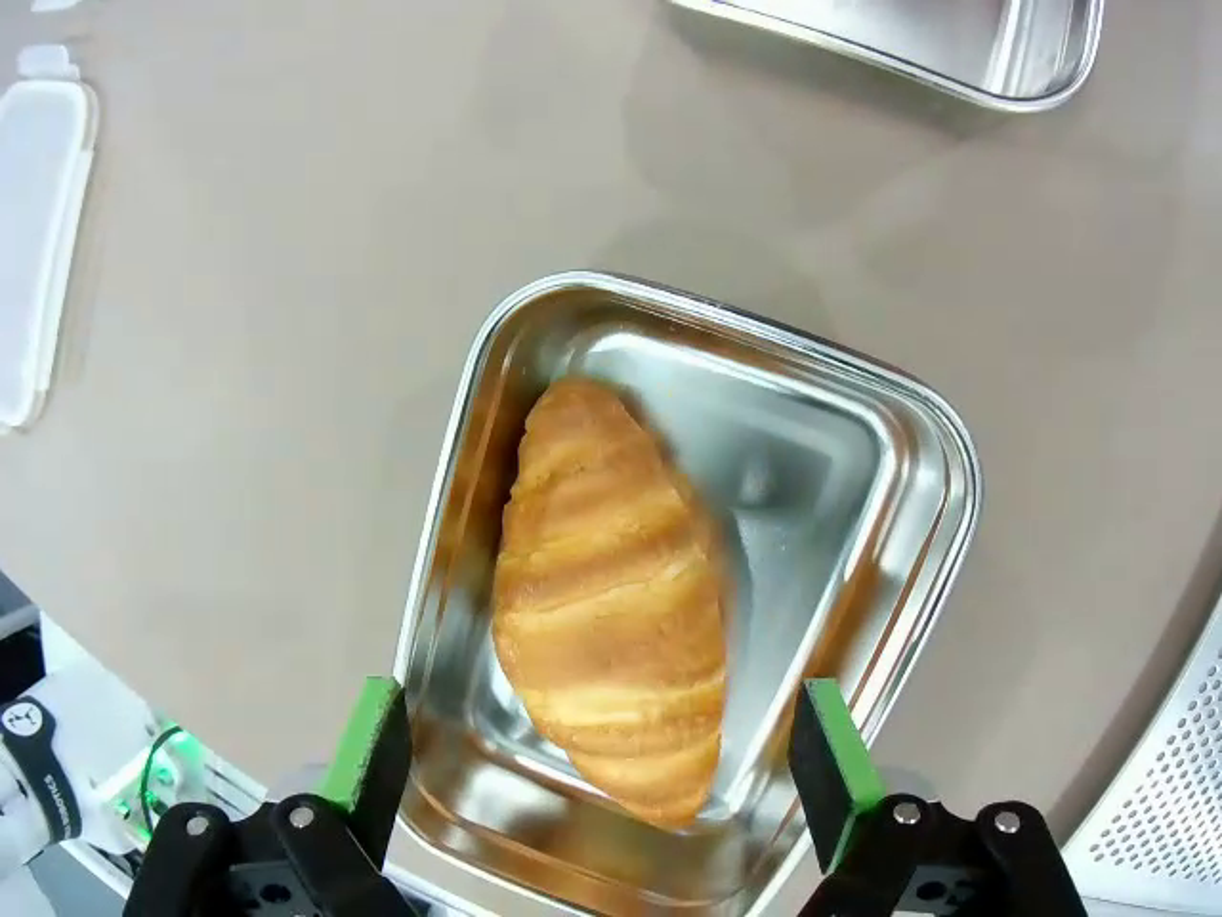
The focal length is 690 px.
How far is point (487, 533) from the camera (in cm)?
20.3
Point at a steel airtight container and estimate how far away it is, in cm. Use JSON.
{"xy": [917, 459], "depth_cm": 18.6}
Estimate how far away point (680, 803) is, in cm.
20.0
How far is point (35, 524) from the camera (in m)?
0.299
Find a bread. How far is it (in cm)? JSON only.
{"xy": [611, 593], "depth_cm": 18.0}
